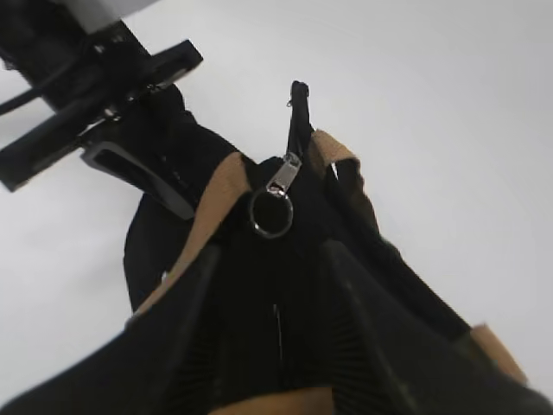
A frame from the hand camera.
Please report the distance between the lens and point column 66, row 107.
A. 96 cm
B. 202 cm
C. 45 cm
D. 22 cm
D
Where along the depth axis is point column 487, row 212, counting from the camera?
A. 83 cm
B. 42 cm
B
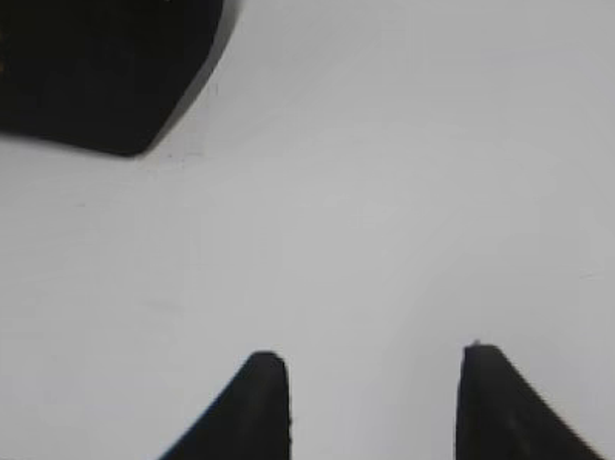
Please report the distance between the lens and point column 135, row 337.
A. 35 cm
B. 18 cm
A
Where along the depth axis is point column 125, row 371, counting from the camera?
A. 11 cm
B. 60 cm
C. 34 cm
D. 20 cm
C
